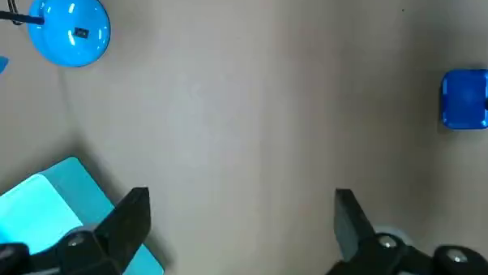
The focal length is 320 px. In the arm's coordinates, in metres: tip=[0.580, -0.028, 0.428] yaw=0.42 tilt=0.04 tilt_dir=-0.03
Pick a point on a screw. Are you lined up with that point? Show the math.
Screw: pixel (455, 255)
Spot straight below the gripper: (251, 84)
Offset right in the image ≈ 0.062 m
Offset up in the image ≈ 0.013 m (measured in the arm's xy plane; from this camera angle, the point appears below the landing spot)
Image right, in the arm's axes = (cos(yaw), sin(yaw)) = (cos(0.42), sin(0.42)) = (0.913, 0.408)
Image up, in the arm's axes = (-sin(yaw), cos(yaw)) = (-0.408, 0.913)
Move = offset right * image right + offset up * image up = 0.062 * (0.913, 0.408) + 0.013 * (-0.408, 0.913) = (0.051, 0.037) m
Goal = tip + move = (0.580, -0.028) + (0.051, 0.037) = (0.631, 0.009) m
Length of the move = sqrt(0.051^2 + 0.037^2) = 0.063 m
Lined up (within 0.02 m)? 0.063 >= 0.02, so no
